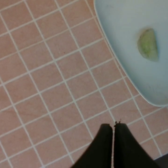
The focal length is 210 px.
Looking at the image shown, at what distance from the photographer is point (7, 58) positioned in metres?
0.379

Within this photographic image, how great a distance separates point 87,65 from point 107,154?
0.294 metres

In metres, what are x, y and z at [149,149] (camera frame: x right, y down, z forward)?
(0.114, 0.114, 0.356)

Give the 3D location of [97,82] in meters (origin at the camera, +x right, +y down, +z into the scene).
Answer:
(0.024, -0.003, 0.368)

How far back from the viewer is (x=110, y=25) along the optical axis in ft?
1.184

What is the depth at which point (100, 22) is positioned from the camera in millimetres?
349

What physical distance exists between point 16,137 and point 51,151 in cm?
6.4

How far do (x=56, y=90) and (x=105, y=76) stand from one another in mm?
88

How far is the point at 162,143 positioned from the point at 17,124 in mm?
251

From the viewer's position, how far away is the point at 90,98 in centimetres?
36.7

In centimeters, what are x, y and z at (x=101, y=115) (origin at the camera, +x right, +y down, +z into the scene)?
(3.0, 5.5, 36.4)

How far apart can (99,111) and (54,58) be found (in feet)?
0.393

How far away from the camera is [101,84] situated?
0.367 meters

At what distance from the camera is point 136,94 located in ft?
1.189

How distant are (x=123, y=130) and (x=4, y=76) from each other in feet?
1.039

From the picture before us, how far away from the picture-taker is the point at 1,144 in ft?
1.223

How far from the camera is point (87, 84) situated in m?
0.369

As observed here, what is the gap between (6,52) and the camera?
1.246 ft
